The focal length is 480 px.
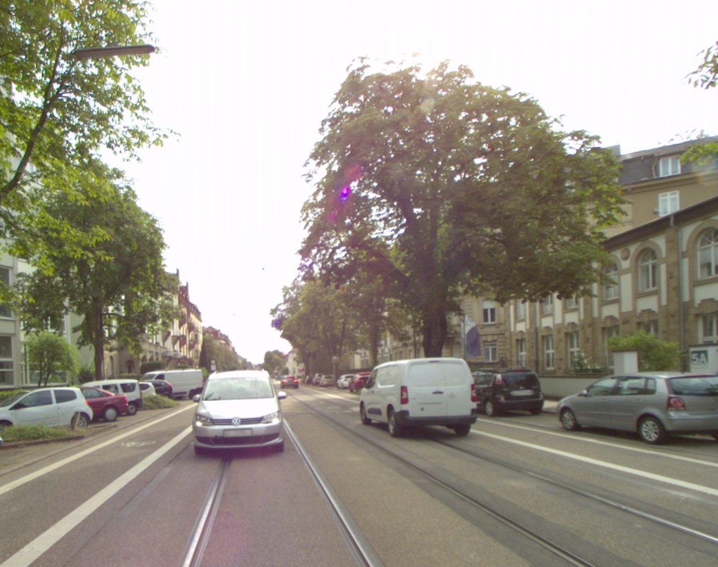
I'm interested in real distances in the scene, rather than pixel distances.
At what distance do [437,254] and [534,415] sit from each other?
35.3ft

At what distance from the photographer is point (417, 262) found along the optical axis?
2390 centimetres

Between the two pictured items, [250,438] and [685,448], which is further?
[685,448]

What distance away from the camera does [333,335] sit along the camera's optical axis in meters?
53.4

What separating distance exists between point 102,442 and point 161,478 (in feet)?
19.6

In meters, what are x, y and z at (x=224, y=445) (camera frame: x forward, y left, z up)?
(7.96, 2.40, -2.85)

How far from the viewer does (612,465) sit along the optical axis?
890cm

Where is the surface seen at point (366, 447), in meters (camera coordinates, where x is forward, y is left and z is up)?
(10.33, -0.12, -3.56)

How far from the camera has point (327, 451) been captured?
981 cm

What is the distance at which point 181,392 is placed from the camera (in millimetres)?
32144

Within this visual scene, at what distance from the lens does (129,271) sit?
69.3 ft

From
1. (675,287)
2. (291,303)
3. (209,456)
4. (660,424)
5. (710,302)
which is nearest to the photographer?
(209,456)

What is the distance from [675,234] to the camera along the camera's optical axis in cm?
2593

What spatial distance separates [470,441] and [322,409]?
10.6 m

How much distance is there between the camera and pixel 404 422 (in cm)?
1055

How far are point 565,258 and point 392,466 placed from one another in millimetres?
11972

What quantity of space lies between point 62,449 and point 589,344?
93.4 feet

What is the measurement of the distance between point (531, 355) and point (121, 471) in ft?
107

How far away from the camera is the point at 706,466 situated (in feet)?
30.4

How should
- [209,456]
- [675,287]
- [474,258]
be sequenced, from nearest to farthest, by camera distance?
[209,456]
[474,258]
[675,287]

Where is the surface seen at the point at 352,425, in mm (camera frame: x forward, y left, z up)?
(14777, 280, -4389)

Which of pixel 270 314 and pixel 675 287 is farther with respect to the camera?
pixel 270 314
